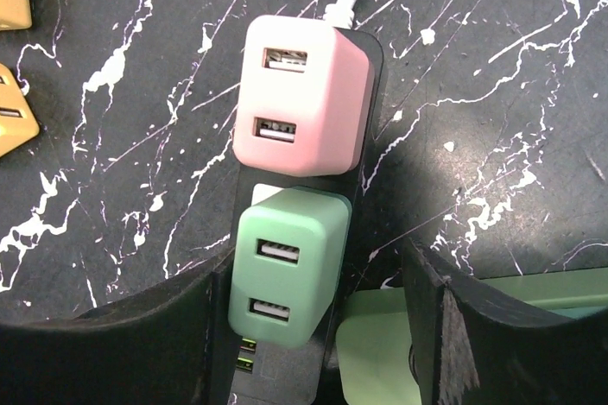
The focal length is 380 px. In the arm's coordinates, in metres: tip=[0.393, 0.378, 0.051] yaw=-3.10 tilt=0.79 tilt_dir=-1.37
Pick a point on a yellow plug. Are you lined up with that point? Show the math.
Yellow plug: at (9, 126)
Where the gripper would land if lowered straight down: (327, 245)
Error right in the image ≈ -0.155 m
Error up in the image ≈ 0.051 m
Image right, in the arm's axes = (cos(yaw), sin(yaw)) = (cos(-3.10), sin(-3.10)) = (-0.999, -0.042)
Image up, in the arm's axes = (-sin(yaw), cos(yaw)) = (0.042, -0.999)
Move = error right × image right + error up × image up = -0.155 × (-0.999, -0.042) + 0.051 × (0.042, -0.999) = (0.157, -0.044) m
Goal = tip + move = (0.393, 0.378) + (0.157, -0.044) = (0.550, 0.334) m
Length of the move = √(0.157² + (-0.044)²) = 0.163 m
Lined up (within 0.02 m)? 0.163 ≥ 0.02, so no
